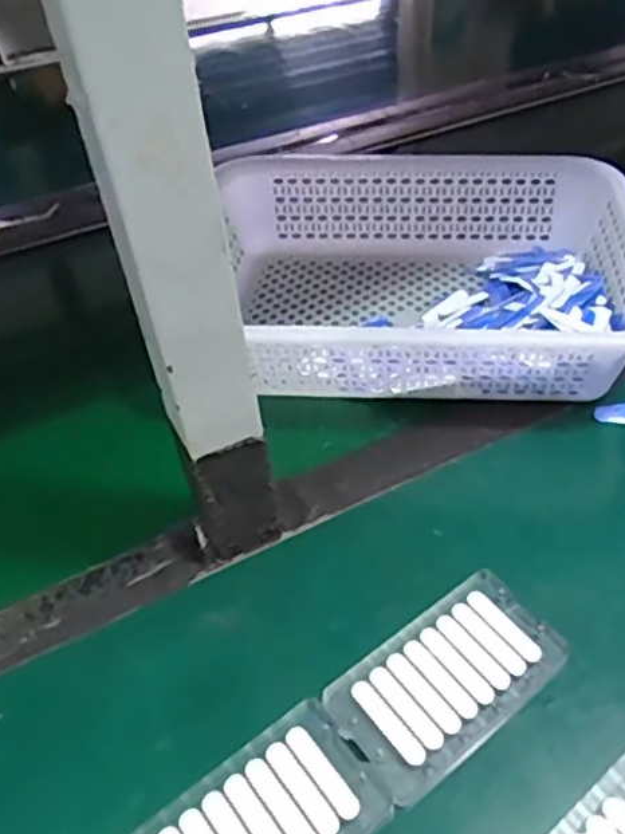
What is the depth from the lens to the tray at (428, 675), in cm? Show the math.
Opposite edges: (367, 773), (549, 625)
Physical size across the view ≈ 12.5 cm
Size in the image = √((549 − 367)² + (773 − 625)²) = 235 px
Focal length ≈ 750 px
Depth = focal length × physical size ÷ size in the image = 750 × 12.5 ÷ 235 = 39.9 cm
